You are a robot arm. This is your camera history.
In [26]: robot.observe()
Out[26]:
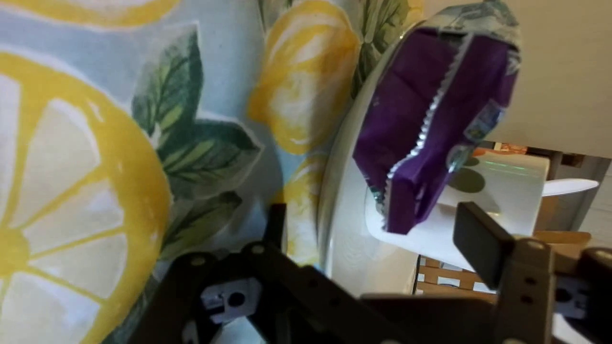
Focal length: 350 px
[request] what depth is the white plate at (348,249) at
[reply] Somewhere near 23.3cm.
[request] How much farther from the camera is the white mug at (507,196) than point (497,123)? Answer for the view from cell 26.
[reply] Depth difference is 7.4cm.
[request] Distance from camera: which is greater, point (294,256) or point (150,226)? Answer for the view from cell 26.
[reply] Point (294,256), I'd say.
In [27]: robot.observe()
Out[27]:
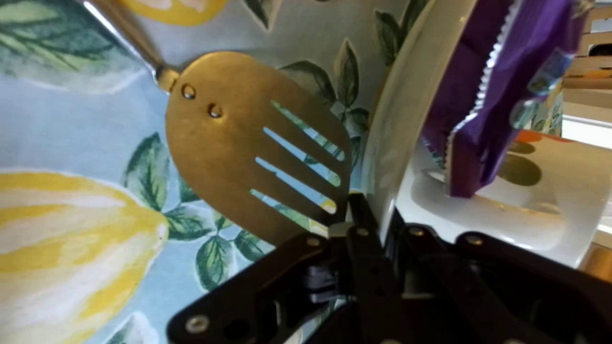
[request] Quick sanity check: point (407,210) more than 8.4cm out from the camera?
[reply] Yes.
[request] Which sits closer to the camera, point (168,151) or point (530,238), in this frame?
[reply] It looks like point (168,151) is nearer.
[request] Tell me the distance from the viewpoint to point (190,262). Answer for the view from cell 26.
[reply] Maybe 10.7cm.
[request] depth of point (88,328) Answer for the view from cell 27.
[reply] Close to 12.9cm.
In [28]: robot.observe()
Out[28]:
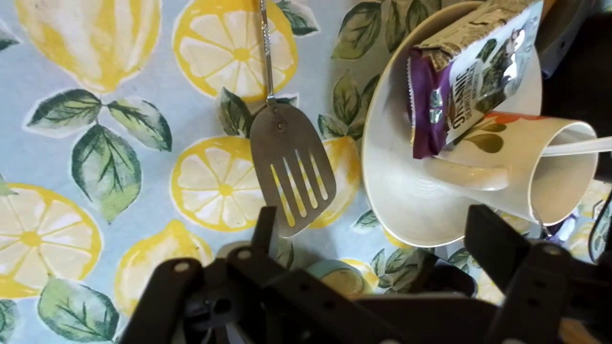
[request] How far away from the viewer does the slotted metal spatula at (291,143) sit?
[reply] 25.7cm or so.
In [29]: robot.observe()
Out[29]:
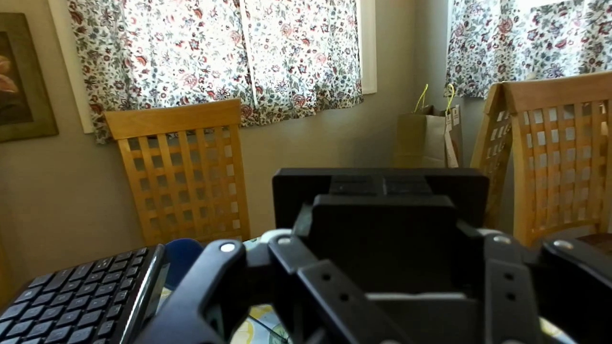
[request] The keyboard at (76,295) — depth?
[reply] Somewhere near 30.6cm.
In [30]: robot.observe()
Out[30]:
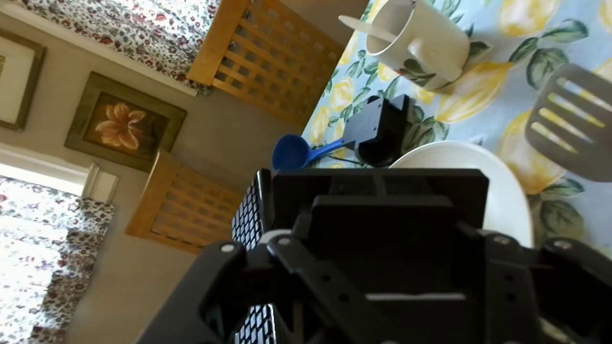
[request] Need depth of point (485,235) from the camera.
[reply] Depth: 12.6cm.
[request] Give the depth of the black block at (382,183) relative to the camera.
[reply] Approximately 15.0cm.
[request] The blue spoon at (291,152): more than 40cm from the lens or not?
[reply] Yes.
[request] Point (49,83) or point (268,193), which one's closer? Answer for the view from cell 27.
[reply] The closer one is point (49,83).
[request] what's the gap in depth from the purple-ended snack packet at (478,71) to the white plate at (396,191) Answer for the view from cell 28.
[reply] That's about 6.4cm.
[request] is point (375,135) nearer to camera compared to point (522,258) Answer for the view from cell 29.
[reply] No.
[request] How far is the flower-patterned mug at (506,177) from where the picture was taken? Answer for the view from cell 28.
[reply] It's roughly 26.1cm from the lens.
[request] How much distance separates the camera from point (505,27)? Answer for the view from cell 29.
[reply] Point (505,27) sits about 142.4cm away.
